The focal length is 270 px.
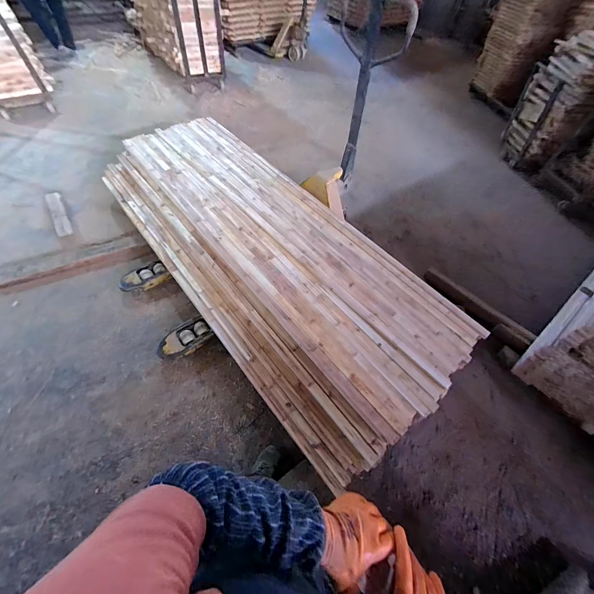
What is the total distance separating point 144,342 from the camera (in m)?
1.508

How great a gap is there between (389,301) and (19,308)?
6.633 feet

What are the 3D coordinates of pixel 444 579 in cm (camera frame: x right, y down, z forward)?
(60.2, 115.4, 111.2)

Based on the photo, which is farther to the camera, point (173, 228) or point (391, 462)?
point (173, 228)

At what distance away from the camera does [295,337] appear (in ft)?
4.007

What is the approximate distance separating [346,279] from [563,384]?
1.181 meters

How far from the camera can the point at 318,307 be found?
128.9 centimetres

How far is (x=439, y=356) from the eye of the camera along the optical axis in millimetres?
1196

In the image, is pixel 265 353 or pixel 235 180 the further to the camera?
pixel 235 180

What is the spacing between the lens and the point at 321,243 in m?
1.510

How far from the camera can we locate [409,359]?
3.860 ft

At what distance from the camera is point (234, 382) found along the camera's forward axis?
4.676 feet

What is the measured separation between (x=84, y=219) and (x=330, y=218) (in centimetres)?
177.2

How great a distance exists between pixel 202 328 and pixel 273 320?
1.510 feet

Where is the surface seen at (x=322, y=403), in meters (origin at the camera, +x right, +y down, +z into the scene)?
(0.107, 0.450, 1.152)

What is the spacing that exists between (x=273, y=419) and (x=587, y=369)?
147.0 cm

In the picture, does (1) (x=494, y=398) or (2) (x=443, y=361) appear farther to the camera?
(1) (x=494, y=398)

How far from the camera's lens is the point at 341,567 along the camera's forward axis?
15.43 inches

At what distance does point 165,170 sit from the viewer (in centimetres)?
181.3

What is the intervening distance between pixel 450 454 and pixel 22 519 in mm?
1851

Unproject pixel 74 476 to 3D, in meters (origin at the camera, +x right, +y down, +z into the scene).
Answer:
(-0.941, 0.761, 1.153)
